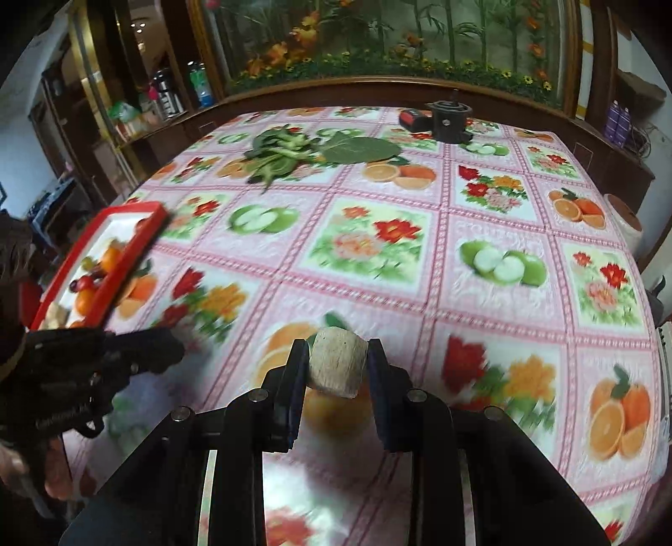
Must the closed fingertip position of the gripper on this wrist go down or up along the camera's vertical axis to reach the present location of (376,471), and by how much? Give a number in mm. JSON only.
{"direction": "down", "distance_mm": 70}

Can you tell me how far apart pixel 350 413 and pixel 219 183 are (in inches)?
13.70

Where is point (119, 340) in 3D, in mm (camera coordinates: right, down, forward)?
(-135, 38, 118)

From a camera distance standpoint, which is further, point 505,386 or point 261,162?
point 261,162

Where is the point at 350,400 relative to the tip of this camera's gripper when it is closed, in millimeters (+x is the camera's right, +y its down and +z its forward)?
(8, 36, 14)

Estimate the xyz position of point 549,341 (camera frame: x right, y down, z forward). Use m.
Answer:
(0.158, 0.045, 0.136)

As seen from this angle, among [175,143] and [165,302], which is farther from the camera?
[175,143]

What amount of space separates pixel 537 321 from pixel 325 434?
169 millimetres

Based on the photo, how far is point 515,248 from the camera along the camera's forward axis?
19.3cm

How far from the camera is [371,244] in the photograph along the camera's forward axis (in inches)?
8.54

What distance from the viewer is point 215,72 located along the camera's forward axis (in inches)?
37.34

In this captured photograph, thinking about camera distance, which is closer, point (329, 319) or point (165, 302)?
point (329, 319)

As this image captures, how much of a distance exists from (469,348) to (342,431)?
0.097m

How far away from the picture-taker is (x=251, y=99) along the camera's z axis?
1.050 metres

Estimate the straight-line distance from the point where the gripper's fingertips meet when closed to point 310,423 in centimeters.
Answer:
5.2

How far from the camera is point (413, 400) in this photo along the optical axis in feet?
0.247

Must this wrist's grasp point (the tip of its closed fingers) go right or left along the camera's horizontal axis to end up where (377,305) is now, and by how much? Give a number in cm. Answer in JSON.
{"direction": "right", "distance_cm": 3.0}

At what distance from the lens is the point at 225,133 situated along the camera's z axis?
495 millimetres

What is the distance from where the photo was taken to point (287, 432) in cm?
6.8

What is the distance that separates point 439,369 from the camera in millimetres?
146

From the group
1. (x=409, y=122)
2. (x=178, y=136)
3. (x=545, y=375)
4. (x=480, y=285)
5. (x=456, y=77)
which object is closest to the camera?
(x=545, y=375)

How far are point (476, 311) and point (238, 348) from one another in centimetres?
17.4

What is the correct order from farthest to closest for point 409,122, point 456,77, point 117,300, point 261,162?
point 456,77 > point 409,122 > point 261,162 > point 117,300

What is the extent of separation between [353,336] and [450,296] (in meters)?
0.101

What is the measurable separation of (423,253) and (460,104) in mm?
289

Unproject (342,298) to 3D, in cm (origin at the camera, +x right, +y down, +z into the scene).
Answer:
(0.6, 1.3, 18.8)

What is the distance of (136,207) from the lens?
302 mm
